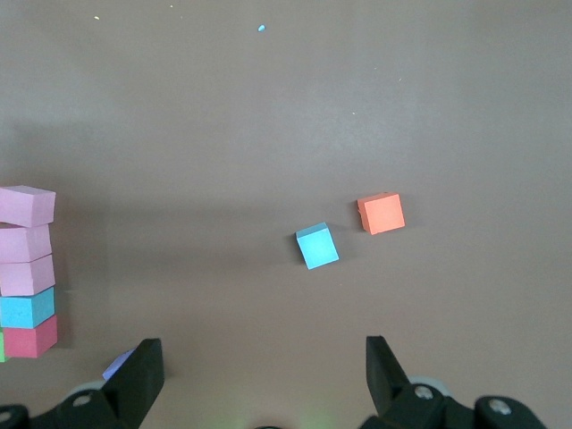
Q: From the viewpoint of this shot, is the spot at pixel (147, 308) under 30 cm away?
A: Nope
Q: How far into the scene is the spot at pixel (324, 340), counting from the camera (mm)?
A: The spot at pixel (324, 340) sits 701 mm from the camera.
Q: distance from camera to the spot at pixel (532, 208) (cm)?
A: The camera sees the spot at pixel (532, 208) at a depth of 65.6 cm.
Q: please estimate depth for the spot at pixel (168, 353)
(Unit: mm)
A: The range from the camera to the spot at pixel (168, 353) is 707 mm.
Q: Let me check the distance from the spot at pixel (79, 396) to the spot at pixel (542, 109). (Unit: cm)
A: Measured point to point, the spot at pixel (79, 396) and the spot at pixel (542, 109) are 78.4 cm apart.
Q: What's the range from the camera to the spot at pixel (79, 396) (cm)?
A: The spot at pixel (79, 396) lies at roughly 10.3 cm from the camera.
